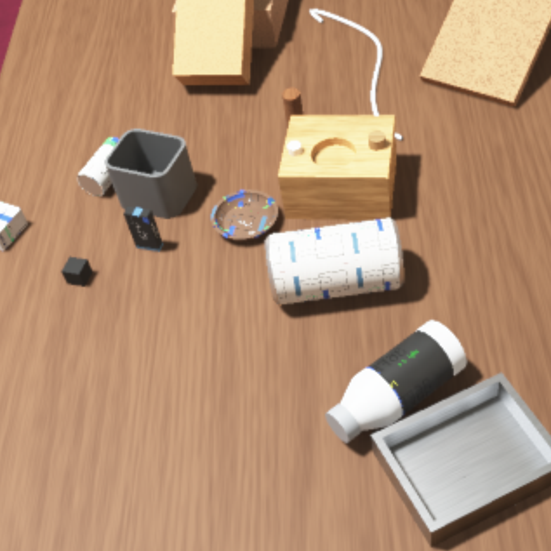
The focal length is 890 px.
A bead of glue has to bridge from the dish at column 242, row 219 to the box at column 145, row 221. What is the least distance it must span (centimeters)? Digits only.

5

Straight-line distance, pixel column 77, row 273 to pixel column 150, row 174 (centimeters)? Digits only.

12

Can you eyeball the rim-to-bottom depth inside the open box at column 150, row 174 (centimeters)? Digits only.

6

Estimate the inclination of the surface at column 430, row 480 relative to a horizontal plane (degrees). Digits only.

0

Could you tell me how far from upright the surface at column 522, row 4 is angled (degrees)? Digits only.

62

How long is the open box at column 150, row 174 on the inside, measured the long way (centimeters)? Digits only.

7

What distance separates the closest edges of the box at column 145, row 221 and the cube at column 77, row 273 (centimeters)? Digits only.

5

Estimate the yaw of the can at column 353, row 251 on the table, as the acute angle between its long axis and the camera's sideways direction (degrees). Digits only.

4

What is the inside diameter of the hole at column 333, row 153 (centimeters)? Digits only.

5

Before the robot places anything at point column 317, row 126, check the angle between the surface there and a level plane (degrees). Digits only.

0

